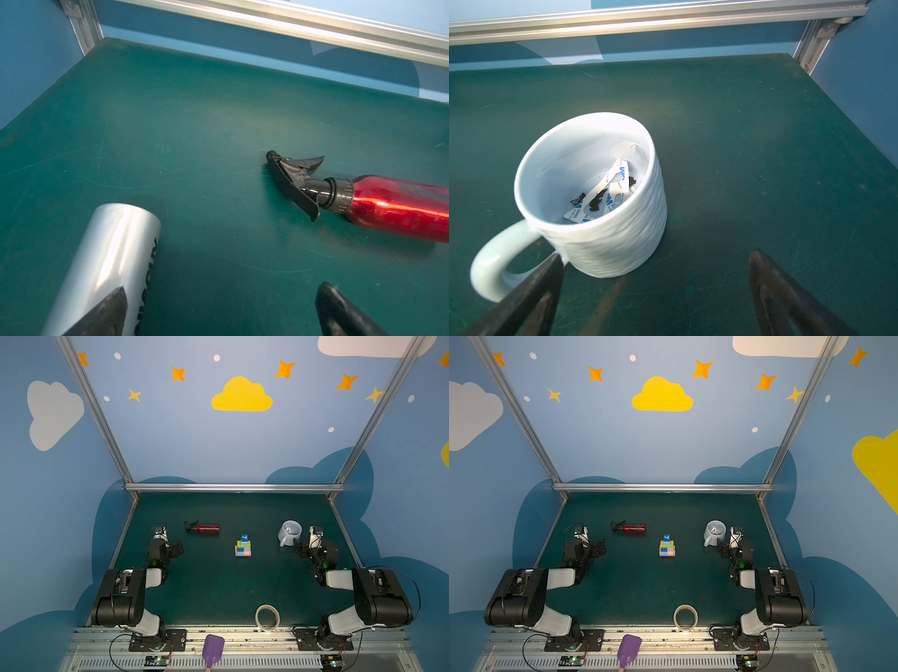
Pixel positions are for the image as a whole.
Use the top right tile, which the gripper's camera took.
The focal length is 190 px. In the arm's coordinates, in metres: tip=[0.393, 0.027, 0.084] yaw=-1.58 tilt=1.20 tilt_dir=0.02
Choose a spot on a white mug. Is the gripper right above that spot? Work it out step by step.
White mug: pixel (613, 242)
Spot straight below the gripper: (654, 289)
Error right in the image ~ -0.022 m
Error up in the image ~ 0.013 m
Image right, in the arm's axes = (cos(yaw), sin(yaw)) = (cos(-1.58), sin(-1.58)) = (-0.009, -1.000)
Image up, in the arm's axes = (-sin(yaw), cos(yaw)) = (1.000, -0.009)
Move = error right * image right + error up * image up = -0.022 * (-0.009, -1.000) + 0.013 * (1.000, -0.009) = (0.013, 0.022) m
Target = tip + move = (0.393, 0.027) + (0.013, 0.022) = (0.406, 0.049) m
Distance to move = sqrt(0.013**2 + 0.022**2) = 0.026 m
Lined up (within 0.02 m)? 0.026 >= 0.02, so no
